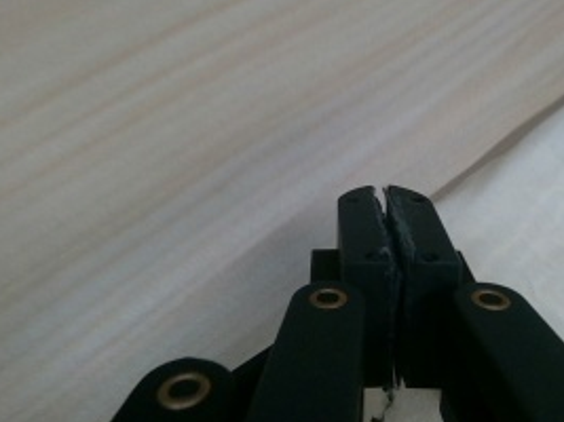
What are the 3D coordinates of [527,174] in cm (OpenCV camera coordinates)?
(7.5, -1.1, 13.3)

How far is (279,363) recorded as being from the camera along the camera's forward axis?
6.0 centimetres

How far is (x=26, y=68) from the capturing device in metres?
0.16

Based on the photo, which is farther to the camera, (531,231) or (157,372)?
(531,231)

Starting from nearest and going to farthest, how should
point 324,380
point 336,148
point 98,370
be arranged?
1. point 324,380
2. point 98,370
3. point 336,148

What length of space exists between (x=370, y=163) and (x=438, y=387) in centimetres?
7.4

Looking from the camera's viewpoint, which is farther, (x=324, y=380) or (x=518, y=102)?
(x=518, y=102)

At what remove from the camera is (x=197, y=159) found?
0.464 feet

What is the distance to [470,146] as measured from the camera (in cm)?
13.8

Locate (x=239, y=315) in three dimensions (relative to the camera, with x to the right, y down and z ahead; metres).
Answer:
(-0.010, 0.027, 0.122)

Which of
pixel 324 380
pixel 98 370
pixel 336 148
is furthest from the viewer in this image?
pixel 336 148

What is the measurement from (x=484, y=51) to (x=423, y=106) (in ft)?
0.11

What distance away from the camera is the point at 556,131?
0.14 metres

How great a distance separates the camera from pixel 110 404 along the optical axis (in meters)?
0.12

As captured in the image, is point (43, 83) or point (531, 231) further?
point (43, 83)

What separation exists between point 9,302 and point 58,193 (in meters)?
0.03

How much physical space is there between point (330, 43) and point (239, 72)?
33 millimetres

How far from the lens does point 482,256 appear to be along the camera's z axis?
0.12 m

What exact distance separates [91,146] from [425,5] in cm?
12.5

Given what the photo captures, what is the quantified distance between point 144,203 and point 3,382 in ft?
0.18

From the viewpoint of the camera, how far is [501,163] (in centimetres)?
13.4

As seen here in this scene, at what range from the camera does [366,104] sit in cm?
14.6

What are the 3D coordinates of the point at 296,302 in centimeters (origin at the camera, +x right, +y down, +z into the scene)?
(0.3, 1.4, 7.3)
